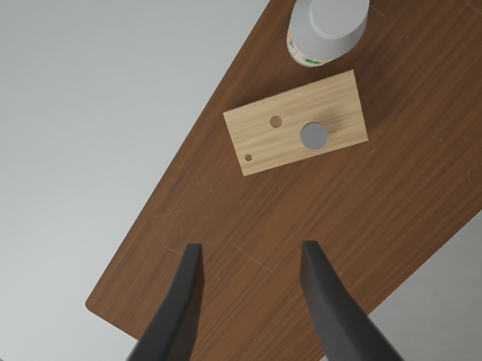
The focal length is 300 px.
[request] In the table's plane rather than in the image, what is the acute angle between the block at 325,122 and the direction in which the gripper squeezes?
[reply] 17 deg
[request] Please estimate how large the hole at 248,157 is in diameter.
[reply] 0.7 centimeters
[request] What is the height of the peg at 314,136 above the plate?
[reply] 1.1 centimeters
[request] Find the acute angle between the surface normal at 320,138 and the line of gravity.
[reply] 0 deg
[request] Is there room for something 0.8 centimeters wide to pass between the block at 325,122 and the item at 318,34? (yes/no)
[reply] Yes
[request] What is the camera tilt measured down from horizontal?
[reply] 72 deg
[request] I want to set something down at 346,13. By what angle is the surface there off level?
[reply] 0 deg
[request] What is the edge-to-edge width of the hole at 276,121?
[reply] 1.1 centimeters
